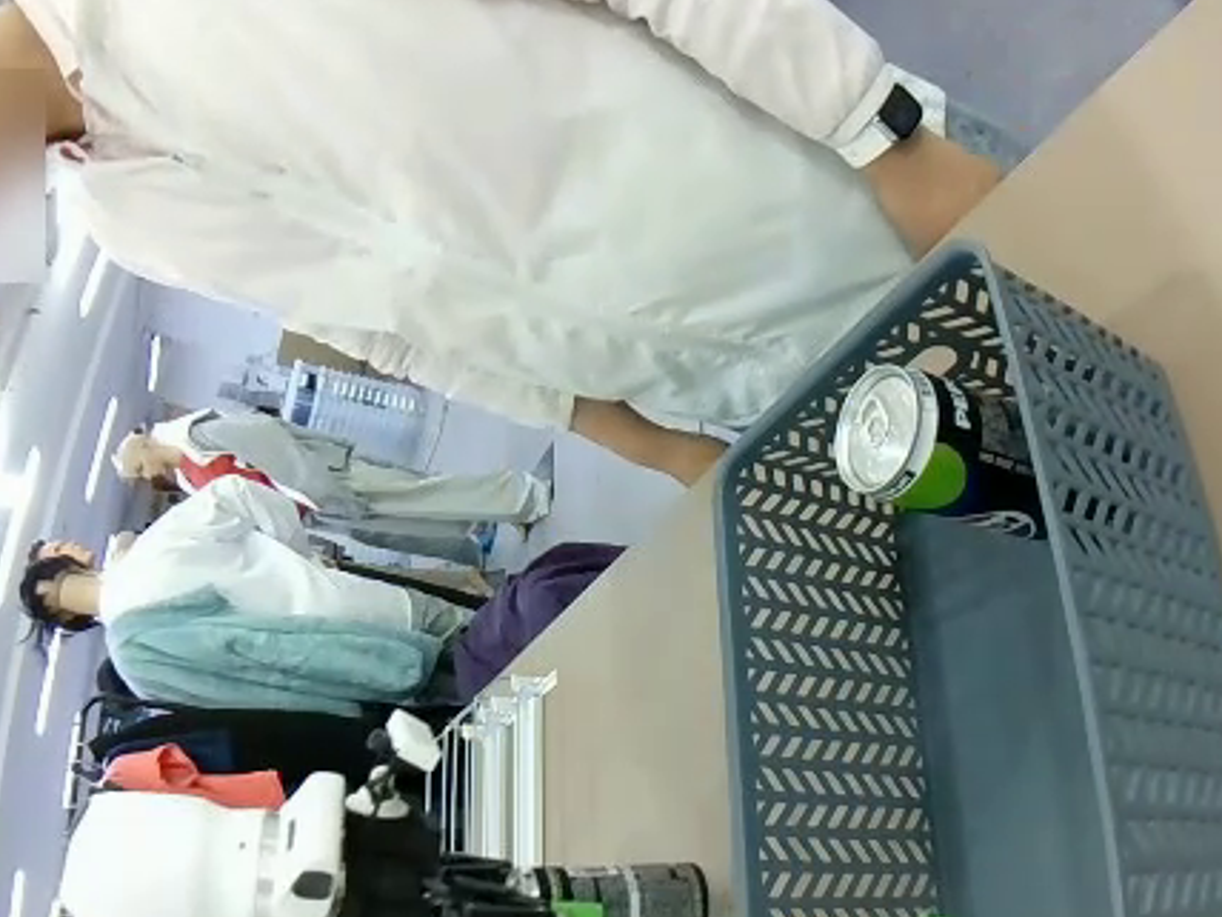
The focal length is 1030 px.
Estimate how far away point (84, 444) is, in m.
4.92
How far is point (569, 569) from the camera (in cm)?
162.9
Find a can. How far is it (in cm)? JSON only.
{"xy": [923, 444], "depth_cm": 43.5}
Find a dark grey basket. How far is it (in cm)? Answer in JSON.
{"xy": [995, 732], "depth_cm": 50.8}
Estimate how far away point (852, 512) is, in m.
0.59
